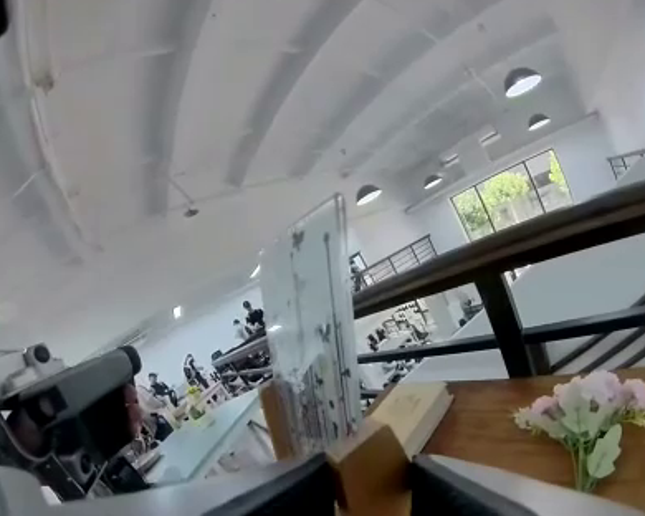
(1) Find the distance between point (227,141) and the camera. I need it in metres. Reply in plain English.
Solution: By my estimate, point (227,141) is 3.97 meters from the camera.
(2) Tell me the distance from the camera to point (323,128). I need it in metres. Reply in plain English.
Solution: Seen from the camera, point (323,128) lies at a depth of 4.69 meters.
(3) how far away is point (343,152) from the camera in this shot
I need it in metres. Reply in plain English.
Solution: By my estimate, point (343,152) is 5.40 meters from the camera.
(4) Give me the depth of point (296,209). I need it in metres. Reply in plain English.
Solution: The camera sees point (296,209) at a depth of 5.47 meters.
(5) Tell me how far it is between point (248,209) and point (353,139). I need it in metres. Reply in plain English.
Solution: Point (353,139) lies at a distance from point (248,209) of about 2.46 meters.
